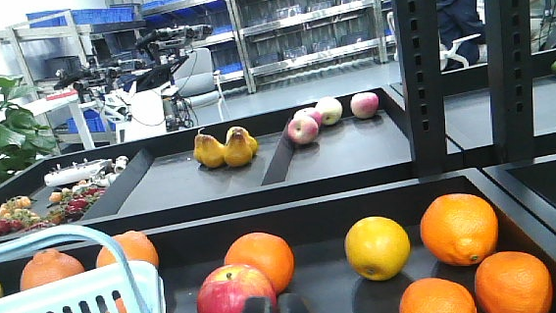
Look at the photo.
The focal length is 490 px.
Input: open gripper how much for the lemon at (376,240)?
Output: 3.3in
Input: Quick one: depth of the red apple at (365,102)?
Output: 56.8in
